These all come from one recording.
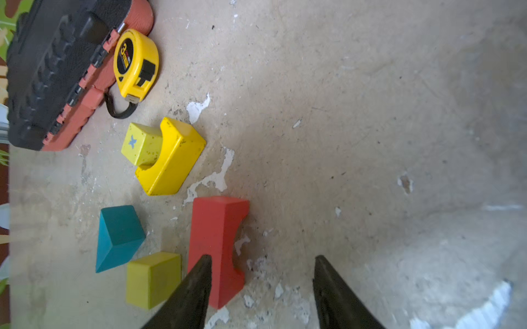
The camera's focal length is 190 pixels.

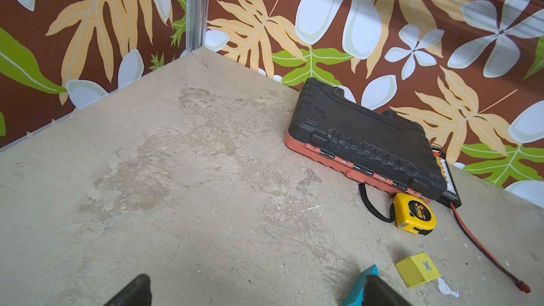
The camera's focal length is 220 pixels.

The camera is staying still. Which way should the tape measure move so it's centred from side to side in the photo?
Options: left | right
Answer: left
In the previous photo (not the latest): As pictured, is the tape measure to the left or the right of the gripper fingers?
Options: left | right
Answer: left
